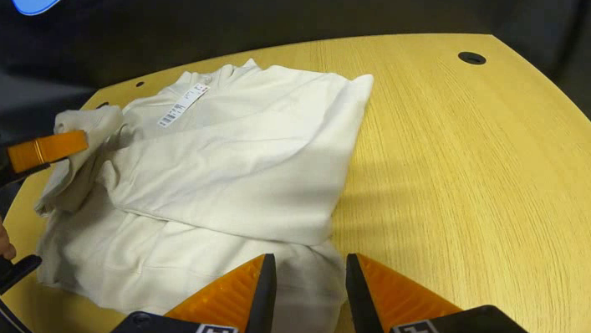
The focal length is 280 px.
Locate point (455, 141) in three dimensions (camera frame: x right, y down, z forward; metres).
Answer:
(0.184, -0.028, 0.268)

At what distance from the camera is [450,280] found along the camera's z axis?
6.83 inches

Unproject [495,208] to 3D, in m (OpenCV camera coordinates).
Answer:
(0.189, 0.051, 0.202)

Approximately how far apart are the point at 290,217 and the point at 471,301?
6.81 inches

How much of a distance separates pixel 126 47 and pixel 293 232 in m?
0.630

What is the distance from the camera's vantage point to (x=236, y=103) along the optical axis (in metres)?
0.402

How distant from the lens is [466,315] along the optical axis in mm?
69

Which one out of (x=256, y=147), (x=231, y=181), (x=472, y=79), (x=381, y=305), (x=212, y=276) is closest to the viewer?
(x=381, y=305)

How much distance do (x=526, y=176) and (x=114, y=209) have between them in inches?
19.04

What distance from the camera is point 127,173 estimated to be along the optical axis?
315mm

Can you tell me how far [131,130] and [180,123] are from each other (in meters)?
0.111

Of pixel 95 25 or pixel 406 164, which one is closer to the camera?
pixel 406 164

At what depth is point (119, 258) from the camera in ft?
0.713

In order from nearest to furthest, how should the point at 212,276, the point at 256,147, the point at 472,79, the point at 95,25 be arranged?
the point at 212,276 → the point at 256,147 → the point at 472,79 → the point at 95,25

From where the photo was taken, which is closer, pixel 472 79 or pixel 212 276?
pixel 212 276

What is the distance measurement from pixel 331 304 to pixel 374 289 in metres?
0.082

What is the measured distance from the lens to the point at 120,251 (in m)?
0.223

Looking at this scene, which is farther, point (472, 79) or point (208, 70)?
point (208, 70)

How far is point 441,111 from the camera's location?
30.5 centimetres

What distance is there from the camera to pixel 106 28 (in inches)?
16.75

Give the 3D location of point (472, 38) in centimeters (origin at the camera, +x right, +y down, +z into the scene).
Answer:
(39.6, -31.5, 43.5)

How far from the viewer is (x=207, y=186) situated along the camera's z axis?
24.8 centimetres

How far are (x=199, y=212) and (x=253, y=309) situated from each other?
0.145 meters
